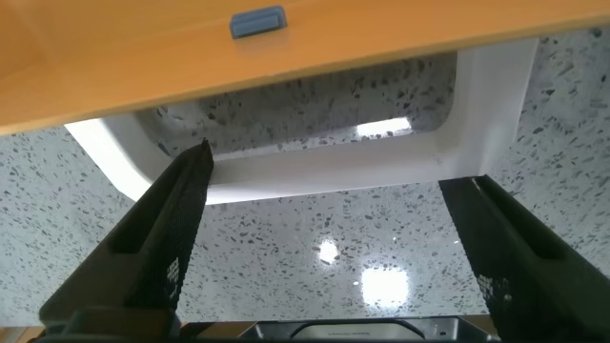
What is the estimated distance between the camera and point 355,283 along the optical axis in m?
0.20

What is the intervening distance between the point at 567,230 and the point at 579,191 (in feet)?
0.09

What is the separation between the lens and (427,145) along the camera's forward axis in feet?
0.35

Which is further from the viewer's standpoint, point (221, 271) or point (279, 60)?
point (221, 271)

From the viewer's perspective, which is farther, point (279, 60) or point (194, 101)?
point (194, 101)

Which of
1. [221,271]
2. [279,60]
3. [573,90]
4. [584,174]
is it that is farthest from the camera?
[221,271]

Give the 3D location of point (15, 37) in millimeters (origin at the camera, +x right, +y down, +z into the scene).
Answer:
(-106, -51, 113)

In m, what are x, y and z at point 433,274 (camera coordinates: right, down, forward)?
(0.080, 0.061, 0.189)

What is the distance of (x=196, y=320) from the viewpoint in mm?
244

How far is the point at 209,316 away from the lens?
0.24 meters

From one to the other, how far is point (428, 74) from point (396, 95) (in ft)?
0.05

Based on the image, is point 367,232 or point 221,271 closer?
point 367,232

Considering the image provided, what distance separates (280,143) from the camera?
0.14m

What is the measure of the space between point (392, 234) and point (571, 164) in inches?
3.43

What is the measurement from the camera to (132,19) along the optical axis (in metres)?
0.11

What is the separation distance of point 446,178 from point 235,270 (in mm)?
145

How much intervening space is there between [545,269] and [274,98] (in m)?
0.10

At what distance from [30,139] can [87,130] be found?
0.227ft

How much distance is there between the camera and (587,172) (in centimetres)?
13.8

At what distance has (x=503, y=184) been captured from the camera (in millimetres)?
146

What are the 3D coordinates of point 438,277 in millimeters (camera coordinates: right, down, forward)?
(84, 63, 190)

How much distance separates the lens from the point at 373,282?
198 millimetres

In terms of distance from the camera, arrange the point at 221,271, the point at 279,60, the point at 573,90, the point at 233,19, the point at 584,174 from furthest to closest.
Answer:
the point at 221,271 > the point at 584,174 > the point at 573,90 > the point at 233,19 > the point at 279,60
